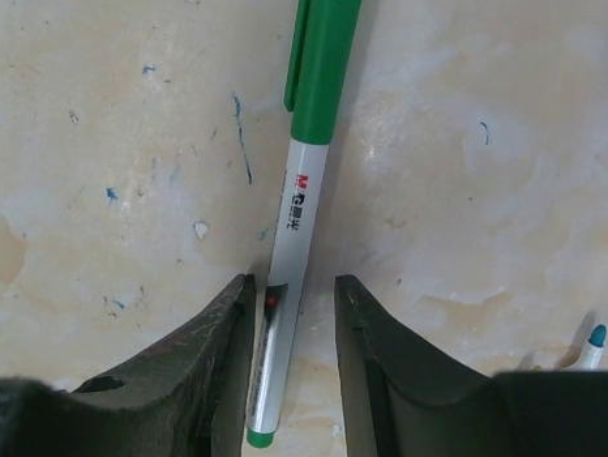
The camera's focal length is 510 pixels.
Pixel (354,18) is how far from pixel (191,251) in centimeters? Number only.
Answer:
7.7
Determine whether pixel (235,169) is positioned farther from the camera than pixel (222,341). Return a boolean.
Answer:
true
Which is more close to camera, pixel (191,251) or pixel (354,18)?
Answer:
pixel (354,18)
